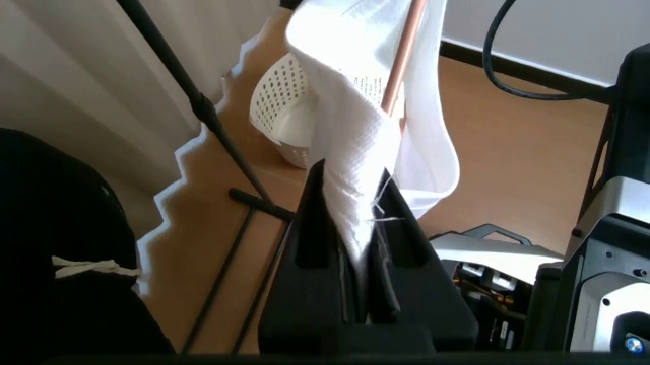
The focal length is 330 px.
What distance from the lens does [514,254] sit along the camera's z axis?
38.30 inches

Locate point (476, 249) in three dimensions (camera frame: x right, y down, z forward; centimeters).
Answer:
(45.2, 20.3, 97.2)

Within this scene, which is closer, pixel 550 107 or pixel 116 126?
pixel 116 126

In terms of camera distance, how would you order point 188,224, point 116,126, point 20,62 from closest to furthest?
1. point 20,62
2. point 116,126
3. point 188,224

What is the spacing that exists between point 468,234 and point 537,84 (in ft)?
2.529

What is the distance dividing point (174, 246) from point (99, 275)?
32.15 inches

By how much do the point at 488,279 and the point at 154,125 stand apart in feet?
3.599

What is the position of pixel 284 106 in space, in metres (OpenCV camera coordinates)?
(-0.139, -0.274, 1.231)

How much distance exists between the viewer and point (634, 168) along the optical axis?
411mm

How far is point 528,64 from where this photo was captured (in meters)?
1.287

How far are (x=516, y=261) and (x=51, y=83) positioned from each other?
1.233m

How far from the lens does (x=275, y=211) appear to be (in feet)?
3.962

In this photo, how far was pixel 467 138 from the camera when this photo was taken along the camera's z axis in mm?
1298

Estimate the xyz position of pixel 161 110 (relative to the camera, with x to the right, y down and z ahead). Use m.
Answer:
(-0.486, -0.216, 1.007)

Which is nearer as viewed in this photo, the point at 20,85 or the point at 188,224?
the point at 20,85

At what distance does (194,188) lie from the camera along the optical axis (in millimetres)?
1250

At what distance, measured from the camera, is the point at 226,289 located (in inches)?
44.86

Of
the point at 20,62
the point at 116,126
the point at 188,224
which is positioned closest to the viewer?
the point at 20,62

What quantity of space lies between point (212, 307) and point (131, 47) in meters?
0.826

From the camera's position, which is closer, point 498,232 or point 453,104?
point 498,232

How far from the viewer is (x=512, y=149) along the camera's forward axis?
126.9 cm

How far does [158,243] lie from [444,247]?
3.181 feet

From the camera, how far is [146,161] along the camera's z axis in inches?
41.08
